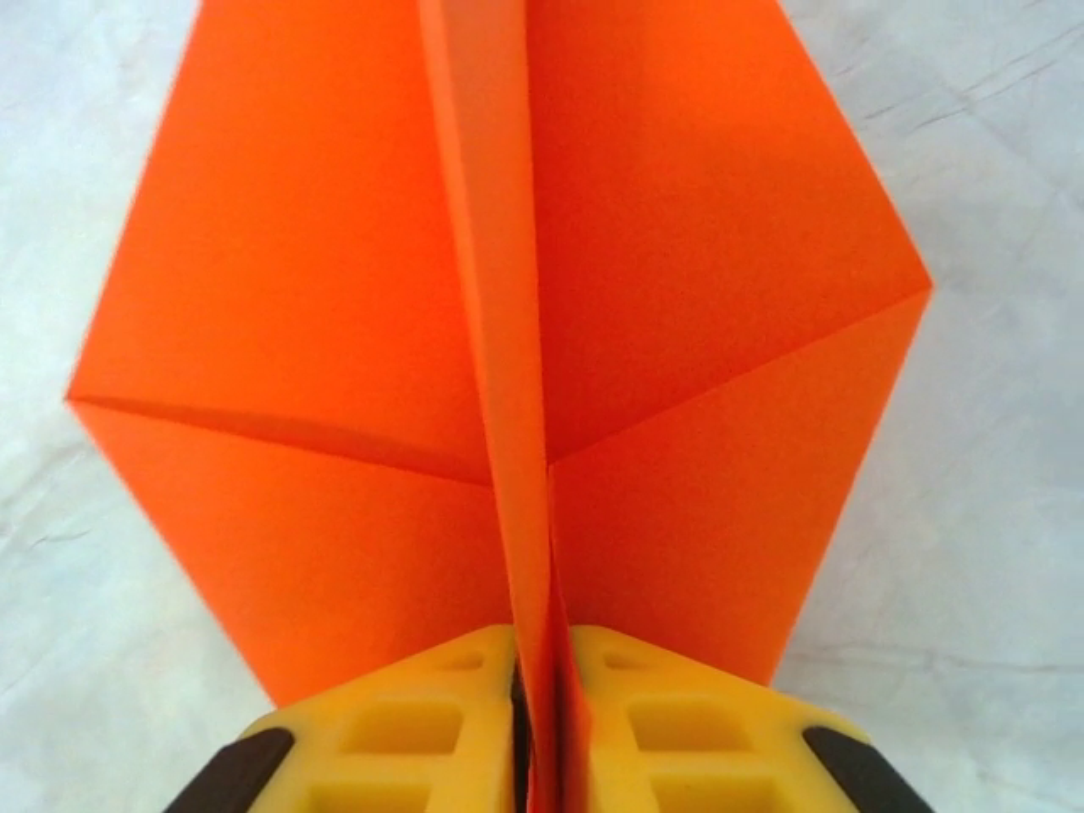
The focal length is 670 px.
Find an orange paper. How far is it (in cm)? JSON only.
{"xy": [397, 215], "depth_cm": 8.1}
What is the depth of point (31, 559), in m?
0.113
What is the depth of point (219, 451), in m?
0.083
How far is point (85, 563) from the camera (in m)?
0.112
